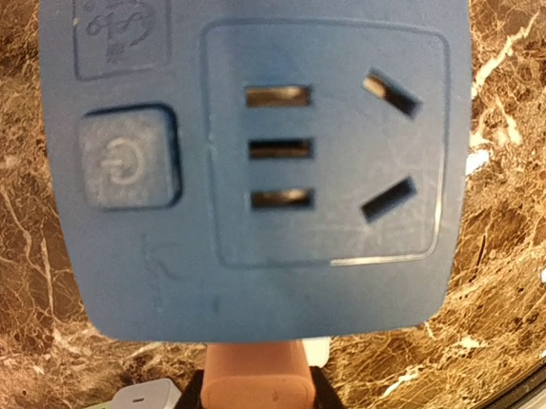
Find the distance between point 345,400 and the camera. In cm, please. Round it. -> Around 17 cm.
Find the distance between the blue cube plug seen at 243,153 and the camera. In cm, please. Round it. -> Around 4 cm.
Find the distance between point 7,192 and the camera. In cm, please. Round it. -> Around 12 cm.
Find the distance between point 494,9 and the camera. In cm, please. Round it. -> Around 11 cm.
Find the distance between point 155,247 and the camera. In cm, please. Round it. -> Around 4 cm.
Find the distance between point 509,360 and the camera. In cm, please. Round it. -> Around 17 cm.
